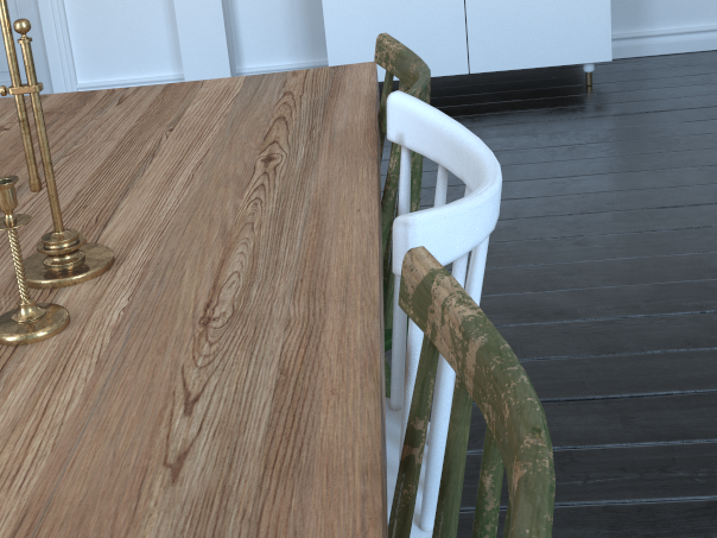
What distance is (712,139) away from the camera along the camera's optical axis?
3.73m

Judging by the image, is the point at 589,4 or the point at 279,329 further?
the point at 589,4

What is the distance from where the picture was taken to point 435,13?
437cm

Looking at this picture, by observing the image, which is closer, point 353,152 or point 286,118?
point 353,152

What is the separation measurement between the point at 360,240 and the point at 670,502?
3.23 feet

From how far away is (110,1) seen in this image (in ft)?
16.1

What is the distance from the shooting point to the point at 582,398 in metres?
2.24

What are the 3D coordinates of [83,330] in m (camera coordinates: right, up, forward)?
(-0.28, -0.06, 1.05)

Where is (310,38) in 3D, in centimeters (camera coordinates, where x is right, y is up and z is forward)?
(-23, 111, 498)

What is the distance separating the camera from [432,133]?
4.09ft

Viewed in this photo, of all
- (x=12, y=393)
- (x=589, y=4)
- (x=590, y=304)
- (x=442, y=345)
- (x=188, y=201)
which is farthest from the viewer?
(x=589, y=4)

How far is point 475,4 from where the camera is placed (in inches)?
171

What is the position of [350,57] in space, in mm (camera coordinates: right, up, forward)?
(-31, 910, 4451)

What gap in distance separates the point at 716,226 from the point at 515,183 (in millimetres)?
695

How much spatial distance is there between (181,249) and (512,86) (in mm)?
3670

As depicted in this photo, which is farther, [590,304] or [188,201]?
[590,304]

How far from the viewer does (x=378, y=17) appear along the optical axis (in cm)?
438

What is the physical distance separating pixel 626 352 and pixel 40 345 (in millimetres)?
1639

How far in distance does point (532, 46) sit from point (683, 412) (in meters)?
2.57

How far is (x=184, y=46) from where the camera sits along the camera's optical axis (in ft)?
15.8

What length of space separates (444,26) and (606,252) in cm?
181

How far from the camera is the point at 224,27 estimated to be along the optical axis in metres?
4.77

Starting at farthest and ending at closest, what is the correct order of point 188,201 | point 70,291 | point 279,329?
point 188,201 → point 70,291 → point 279,329
